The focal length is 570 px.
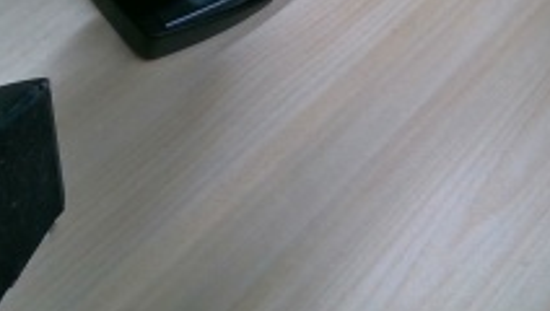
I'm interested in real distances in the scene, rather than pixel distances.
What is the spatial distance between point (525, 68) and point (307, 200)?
0.105m

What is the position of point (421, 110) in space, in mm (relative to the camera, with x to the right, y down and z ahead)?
(53, -16, 201)

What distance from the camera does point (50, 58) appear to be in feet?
0.588

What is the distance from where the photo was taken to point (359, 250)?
7.16 inches

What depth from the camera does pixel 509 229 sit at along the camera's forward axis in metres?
0.194

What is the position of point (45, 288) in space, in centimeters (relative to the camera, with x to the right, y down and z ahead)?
(-6.3, 3.6, 16.1)

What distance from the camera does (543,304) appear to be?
0.189 meters

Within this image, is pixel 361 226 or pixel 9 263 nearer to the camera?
pixel 9 263

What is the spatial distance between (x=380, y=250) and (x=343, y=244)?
0.012 m

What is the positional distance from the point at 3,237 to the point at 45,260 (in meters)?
0.090

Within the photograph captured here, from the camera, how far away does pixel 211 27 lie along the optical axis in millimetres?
186

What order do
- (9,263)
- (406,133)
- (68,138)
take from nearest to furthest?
(9,263) → (68,138) → (406,133)

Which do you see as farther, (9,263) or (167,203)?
(167,203)

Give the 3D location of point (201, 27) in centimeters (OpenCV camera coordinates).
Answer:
(-2.4, -4.2, 18.3)

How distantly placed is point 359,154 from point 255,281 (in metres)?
0.054

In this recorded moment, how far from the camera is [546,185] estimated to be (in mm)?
202

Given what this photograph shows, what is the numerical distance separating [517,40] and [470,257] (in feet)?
0.299

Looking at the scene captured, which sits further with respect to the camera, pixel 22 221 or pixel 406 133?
pixel 406 133

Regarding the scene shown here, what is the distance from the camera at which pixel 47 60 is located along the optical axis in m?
0.179

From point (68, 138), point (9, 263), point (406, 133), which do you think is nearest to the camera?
point (9, 263)

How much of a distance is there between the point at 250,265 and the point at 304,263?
1.7cm

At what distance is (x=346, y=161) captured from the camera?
18.9 cm

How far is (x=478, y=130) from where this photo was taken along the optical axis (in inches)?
7.99
